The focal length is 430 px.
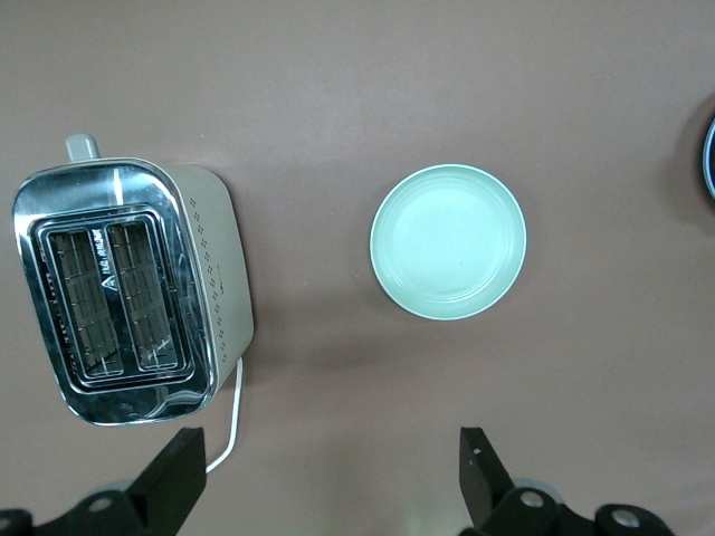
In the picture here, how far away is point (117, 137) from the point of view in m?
0.54

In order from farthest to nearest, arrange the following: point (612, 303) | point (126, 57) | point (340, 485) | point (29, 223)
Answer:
point (340, 485) > point (612, 303) > point (126, 57) > point (29, 223)

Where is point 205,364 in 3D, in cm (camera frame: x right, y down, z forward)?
(-14.8, 8.7, 41.1)

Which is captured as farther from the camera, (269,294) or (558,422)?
(558,422)

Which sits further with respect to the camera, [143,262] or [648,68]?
[648,68]

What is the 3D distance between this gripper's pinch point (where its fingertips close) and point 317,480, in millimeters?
532

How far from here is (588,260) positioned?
581mm

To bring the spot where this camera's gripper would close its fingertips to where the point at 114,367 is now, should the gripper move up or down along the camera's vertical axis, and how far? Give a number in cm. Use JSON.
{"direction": "down", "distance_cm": 2.8}

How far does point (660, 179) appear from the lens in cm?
56.2

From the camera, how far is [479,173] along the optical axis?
53.9cm

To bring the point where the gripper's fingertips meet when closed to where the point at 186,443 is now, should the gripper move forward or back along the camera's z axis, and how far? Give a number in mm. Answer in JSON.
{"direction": "back", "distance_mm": 28}

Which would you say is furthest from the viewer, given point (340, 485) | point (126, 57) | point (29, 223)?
point (340, 485)

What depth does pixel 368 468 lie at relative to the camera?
632 mm

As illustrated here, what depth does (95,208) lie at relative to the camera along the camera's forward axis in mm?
373

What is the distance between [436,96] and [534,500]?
1.696 feet

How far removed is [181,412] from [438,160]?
41.3 centimetres

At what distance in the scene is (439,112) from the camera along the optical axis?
54.1 cm

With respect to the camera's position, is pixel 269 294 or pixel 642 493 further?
pixel 642 493

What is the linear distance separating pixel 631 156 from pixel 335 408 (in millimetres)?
519

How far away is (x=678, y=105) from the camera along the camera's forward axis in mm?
545

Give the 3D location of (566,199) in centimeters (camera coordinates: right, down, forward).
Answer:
(27.0, -9.7, 56.5)

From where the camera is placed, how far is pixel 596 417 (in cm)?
62.4

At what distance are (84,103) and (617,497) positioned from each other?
922 mm

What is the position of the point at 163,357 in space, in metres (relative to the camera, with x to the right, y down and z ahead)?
(-0.189, 0.081, 0.412)

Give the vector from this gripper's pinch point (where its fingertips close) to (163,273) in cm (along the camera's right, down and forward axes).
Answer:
(-16.8, -6.2, 22.5)

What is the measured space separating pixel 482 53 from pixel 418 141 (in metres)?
0.13

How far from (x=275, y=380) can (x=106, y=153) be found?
1.205ft
